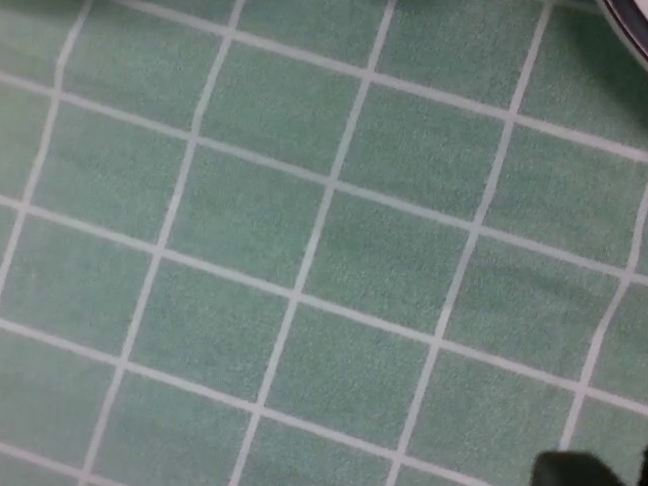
Estimate how far pixel (528, 436) lies from pixel (565, 30) in the physical scene. Answer in inches. Digits only.
Answer: 5.2
Work out how far pixel (528, 436) is from the camera's viewpoint. Answer in inches. Digits only.
Answer: 11.9
From where this photo was taken, how far away is pixel (30, 172) (inches)? Digits only.
Answer: 12.2
Find the real distance, not the image one, between pixel (579, 318) and pixel (30, 172). Answer in inches. Digits only.
Answer: 7.4
From where this photo was taken, how far away is pixel (5, 3) (inches)? Digits only.
Answer: 12.3
